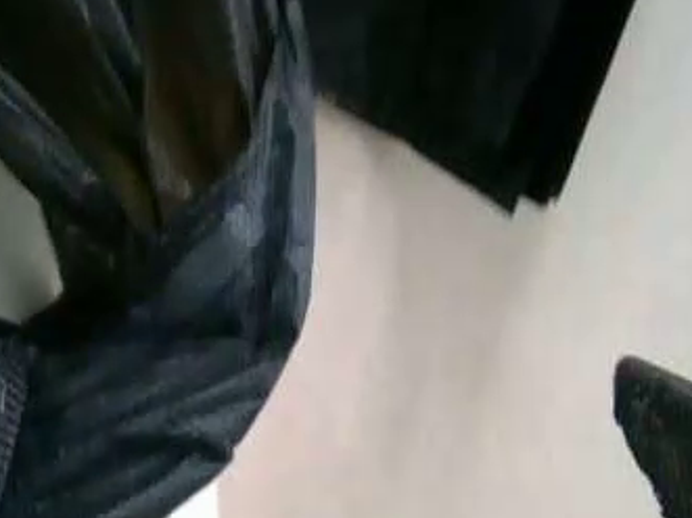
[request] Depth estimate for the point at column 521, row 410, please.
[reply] about 40.9 cm
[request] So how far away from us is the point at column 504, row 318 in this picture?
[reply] about 40.9 cm
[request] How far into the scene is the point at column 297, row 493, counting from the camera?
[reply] about 42.8 cm
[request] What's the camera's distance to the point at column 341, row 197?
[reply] about 41.3 cm
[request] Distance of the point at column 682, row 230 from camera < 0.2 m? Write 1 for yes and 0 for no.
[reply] 0
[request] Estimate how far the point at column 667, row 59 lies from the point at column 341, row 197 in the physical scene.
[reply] about 17.6 cm
